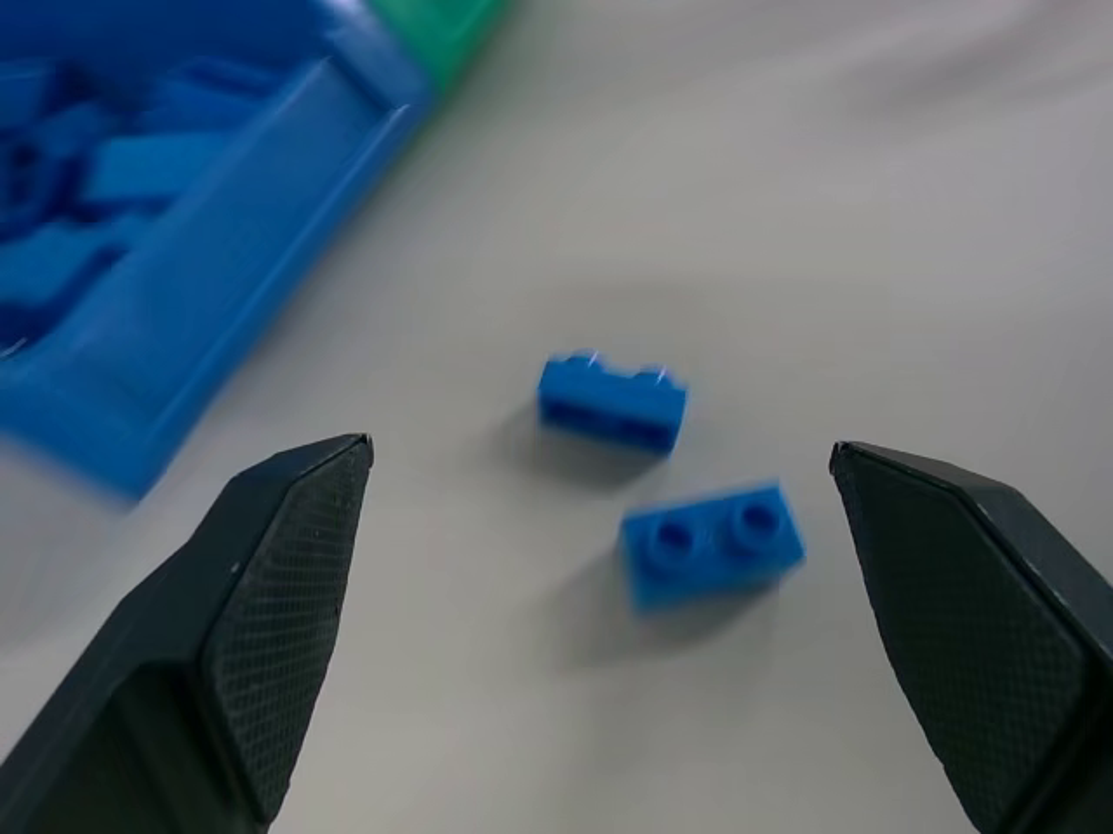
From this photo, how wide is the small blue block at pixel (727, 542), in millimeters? 18 mm
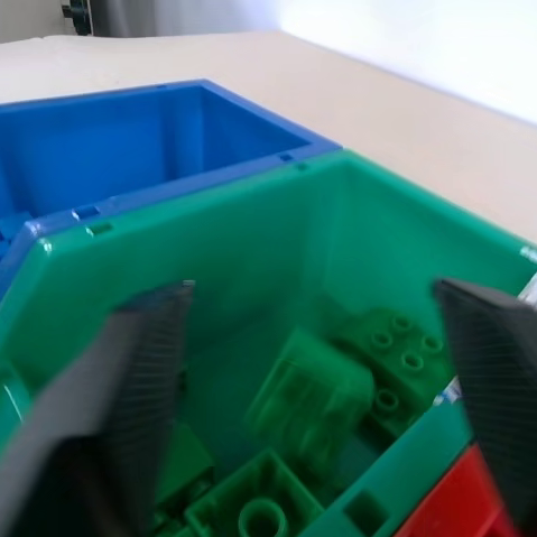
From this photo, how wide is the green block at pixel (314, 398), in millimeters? 37 mm
